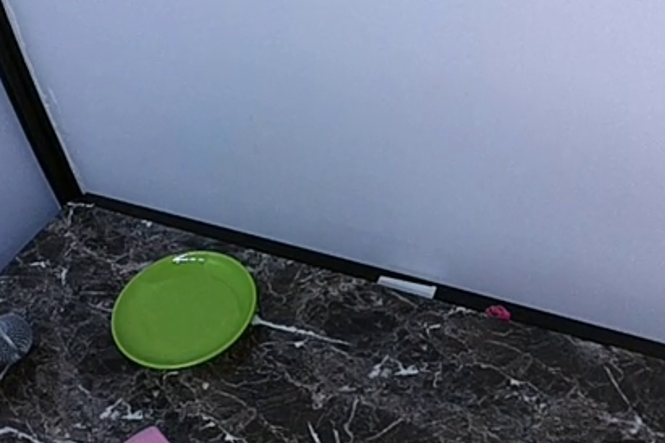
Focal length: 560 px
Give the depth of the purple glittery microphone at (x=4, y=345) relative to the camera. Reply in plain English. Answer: The camera is 19.8 inches from the purple glittery microphone at (x=4, y=345).
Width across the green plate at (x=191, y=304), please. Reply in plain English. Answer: About 5.9 inches.
